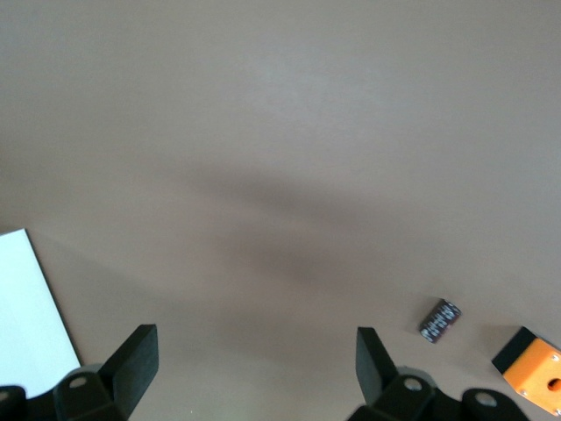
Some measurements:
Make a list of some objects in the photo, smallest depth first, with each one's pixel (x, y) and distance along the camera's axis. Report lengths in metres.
- orange and black block: [529, 364], 0.470 m
- white rectangular board: [37, 351], 0.486 m
- black cylindrical capacitor: [444, 314], 0.490 m

